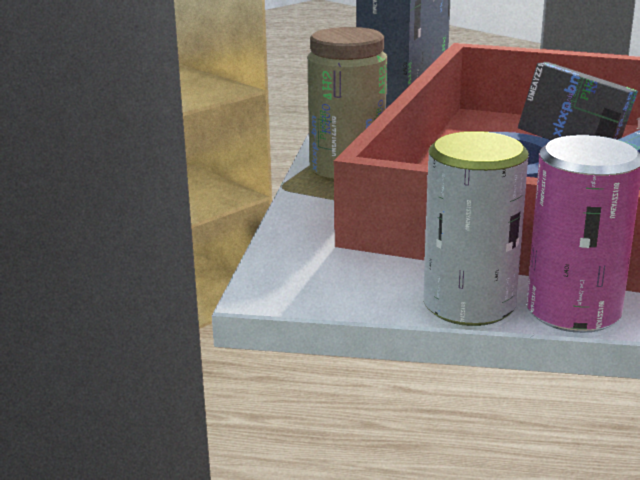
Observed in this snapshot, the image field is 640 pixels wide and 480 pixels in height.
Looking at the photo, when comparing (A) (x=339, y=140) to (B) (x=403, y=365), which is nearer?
(A) (x=339, y=140)

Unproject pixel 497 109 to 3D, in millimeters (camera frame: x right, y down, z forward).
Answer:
(201, -148, 1093)

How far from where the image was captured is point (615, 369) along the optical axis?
0.659 m

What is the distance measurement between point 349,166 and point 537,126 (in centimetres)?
27.3

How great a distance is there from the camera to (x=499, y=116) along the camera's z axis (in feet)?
3.547

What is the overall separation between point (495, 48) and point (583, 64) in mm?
97

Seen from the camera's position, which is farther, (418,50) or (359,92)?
(418,50)

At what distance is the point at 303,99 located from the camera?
3433 millimetres

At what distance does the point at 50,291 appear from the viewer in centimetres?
90.7

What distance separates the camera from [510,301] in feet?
2.203

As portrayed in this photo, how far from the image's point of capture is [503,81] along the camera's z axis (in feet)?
3.537

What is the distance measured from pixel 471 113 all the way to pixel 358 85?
0.261 m

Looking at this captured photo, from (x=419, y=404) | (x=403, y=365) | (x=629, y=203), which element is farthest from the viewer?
(x=403, y=365)

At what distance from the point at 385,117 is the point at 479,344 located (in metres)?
0.263

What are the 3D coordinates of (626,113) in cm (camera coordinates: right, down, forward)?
(28.7, -11.9, 90.6)

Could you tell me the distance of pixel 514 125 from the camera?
1052mm

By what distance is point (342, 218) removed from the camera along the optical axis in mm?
775

